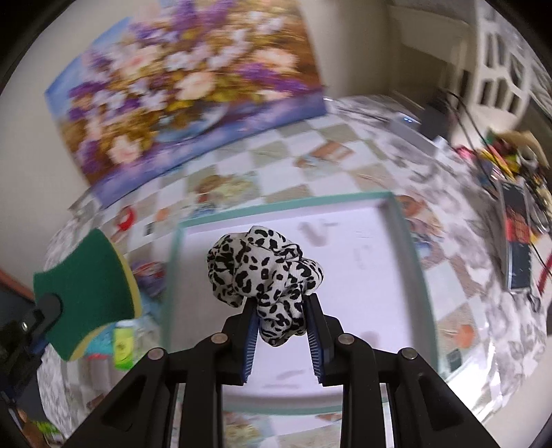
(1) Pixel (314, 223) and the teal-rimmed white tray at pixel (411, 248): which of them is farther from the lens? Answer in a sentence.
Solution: That's pixel (314, 223).
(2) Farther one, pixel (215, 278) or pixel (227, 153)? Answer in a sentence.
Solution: My answer is pixel (227, 153).
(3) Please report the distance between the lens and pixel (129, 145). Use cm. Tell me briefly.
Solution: 33.0cm, roughly.
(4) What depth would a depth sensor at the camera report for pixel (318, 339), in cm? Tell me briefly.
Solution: 7.6cm or so.
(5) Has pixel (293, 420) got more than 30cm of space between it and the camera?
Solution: no
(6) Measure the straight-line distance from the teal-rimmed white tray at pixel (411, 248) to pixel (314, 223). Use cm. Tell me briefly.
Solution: Roughly 12.3cm.
